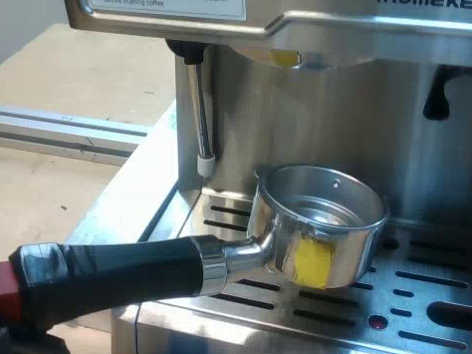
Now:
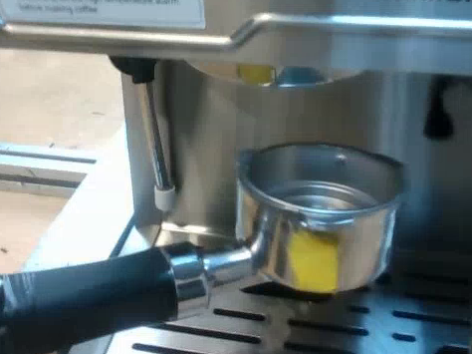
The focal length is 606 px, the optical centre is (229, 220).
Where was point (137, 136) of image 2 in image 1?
[186, 110]
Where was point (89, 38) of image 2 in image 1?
[155, 25]
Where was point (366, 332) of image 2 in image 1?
[371, 287]
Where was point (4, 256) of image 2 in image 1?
[64, 213]
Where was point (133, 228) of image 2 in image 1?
[177, 193]
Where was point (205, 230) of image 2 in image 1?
[240, 197]
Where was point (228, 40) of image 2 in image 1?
[263, 31]
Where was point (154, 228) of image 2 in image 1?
[195, 193]
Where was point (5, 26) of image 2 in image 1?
[92, 13]
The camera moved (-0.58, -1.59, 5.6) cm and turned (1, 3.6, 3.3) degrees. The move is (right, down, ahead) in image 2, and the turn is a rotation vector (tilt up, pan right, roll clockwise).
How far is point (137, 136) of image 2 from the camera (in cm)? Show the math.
In image 1: (186, 110)
Lens distortion: small
With the camera's turn undone = (186, 110) rotated by (-1, -3.6, -3.3) degrees = (142, 124)
Disparity in y = 124 - 136 = -12 px
Pixels from centre = 124 - 220 = -96 px
Depth = (focal length * move down - pixels from centre * move ahead) / disparity = (606 * (-1.59) - (-96) * 5.6) / (-12) = (-963.54 - (-537.6)) / (-12) = -425.94 / (-12) = 35.5 cm
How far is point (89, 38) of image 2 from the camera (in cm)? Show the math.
In image 1: (155, 25)
Lens distortion: small
With the camera's turn undone = (155, 25) rotated by (-1, -3.6, -3.3) degrees = (106, 40)
Disparity in x = 106 - 89 = 17 px
Pixels from centre = 106 - 229 = -123 px
Depth = (focal length * move right - pixels from centre * move ahead) / disparity = (606 * (-0.58) - (-123) * 5.6) / 17 = (-351.48 - (-688.8)) / 17 = 337.32 / 17 = 19.8 cm
